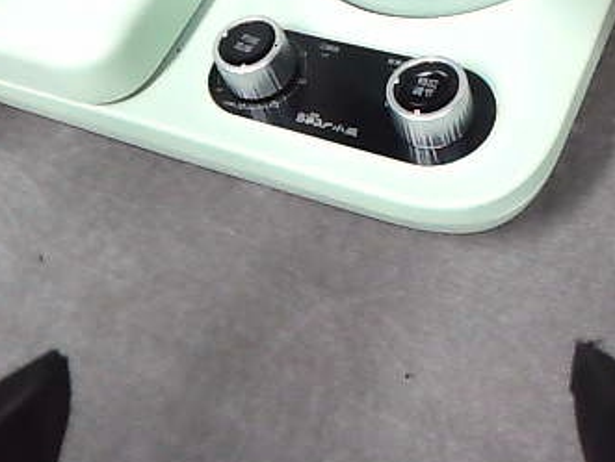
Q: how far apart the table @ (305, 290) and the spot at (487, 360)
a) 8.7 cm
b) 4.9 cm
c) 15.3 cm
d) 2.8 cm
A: a
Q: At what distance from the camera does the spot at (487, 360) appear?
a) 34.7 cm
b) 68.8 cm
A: a
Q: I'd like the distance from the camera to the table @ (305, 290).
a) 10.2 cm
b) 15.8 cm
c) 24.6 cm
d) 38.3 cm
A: d
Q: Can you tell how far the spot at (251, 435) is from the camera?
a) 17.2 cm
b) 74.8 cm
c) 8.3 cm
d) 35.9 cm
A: d
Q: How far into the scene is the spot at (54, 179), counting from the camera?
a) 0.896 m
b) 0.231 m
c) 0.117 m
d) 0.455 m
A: d
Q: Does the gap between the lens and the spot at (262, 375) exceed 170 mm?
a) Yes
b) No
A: a
